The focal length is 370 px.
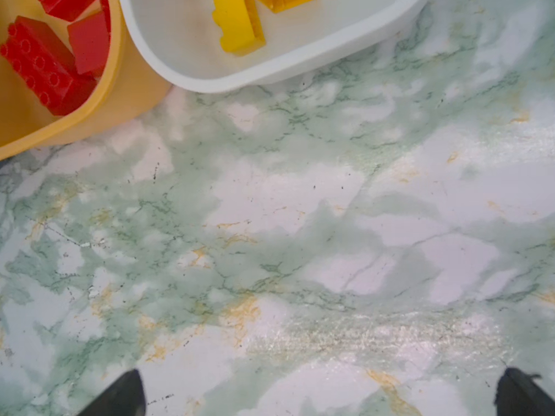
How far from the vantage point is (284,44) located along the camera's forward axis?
0.714ft

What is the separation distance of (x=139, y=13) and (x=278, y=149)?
0.101 m

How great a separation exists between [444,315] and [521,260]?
50 mm

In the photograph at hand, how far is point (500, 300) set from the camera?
19.4 centimetres

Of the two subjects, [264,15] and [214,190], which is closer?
[264,15]

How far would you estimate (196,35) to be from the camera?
8.79 inches

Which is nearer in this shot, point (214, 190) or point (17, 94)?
point (214, 190)

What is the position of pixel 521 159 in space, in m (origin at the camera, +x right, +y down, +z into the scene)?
(0.128, -0.024, 0.180)

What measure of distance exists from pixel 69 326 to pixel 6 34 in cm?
21.8

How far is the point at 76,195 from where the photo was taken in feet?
0.994

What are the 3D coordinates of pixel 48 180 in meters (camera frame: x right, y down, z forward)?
(-0.179, -0.022, 0.313)

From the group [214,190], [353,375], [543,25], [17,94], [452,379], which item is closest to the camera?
[543,25]

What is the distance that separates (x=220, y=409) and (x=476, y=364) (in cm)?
17.5

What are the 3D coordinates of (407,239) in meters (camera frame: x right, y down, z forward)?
(0.077, 0.017, 0.209)

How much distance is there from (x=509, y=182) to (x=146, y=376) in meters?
0.281

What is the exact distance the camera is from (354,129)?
212 millimetres

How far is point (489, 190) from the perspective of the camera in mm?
188

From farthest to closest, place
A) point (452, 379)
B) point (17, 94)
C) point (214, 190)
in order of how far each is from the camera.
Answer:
point (17, 94), point (214, 190), point (452, 379)

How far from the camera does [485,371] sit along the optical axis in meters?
0.203

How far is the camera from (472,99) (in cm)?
18.5

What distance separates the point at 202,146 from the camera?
253 mm

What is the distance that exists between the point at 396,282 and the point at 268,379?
0.110m

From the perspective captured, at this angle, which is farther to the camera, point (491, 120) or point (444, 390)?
point (444, 390)
